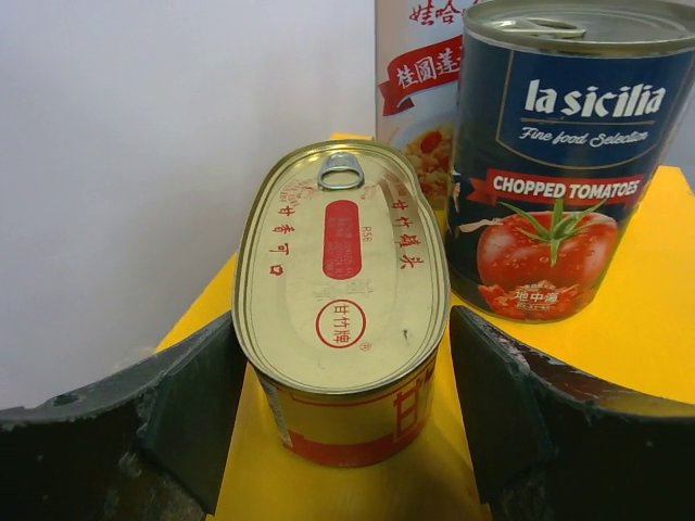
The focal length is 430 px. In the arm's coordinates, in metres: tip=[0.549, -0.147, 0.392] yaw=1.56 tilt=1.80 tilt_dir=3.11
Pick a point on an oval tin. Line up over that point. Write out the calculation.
Oval tin: pixel (341, 306)
Going straight down, the gripper lands at: (347, 314)
Error right in the picture: about 0.000 m
Error up in the picture: about -0.026 m
Picture right, in the arm's axes = (cos(yaw), sin(yaw)) = (cos(1.56), sin(1.56)) = (0.011, 1.000)
Picture up, in the arm's axes = (-sin(yaw), cos(yaw)) = (-1.000, 0.011)
Move = error right * picture right + error up * picture up = 0.000 * (0.011, 1.000) + (-0.026) * (-1.000, 0.011) = (0.026, 0.000) m
Goal = tip + move = (0.549, -0.147) + (0.026, 0.000) = (0.575, -0.147) m
Distance to move = sqrt(0.026^2 + 0.000^2) = 0.026 m
Already lined up (within 0.02 m)? 0.026 >= 0.02, so no
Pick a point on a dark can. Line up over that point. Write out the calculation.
Dark can: pixel (576, 87)
Going straight down, the gripper lands at: (347, 314)
Error right in the picture: about 0.069 m
Error up in the picture: about 0.014 m
Picture right, in the arm's axes = (cos(yaw), sin(yaw)) = (cos(1.56), sin(1.56)) = (0.011, 1.000)
Picture up, in the arm's axes = (-sin(yaw), cos(yaw)) = (-1.000, 0.011)
Move = error right * picture right + error up * picture up = 0.069 * (0.011, 1.000) + 0.014 * (-1.000, 0.011) = (-0.013, 0.069) m
Goal = tip + move = (0.549, -0.147) + (-0.013, 0.069) = (0.536, -0.078) m
Distance to move = sqrt((-0.013)^2 + 0.069^2) = 0.070 m
Already lined up (within 0.02 m)? 0.070 >= 0.02, so no
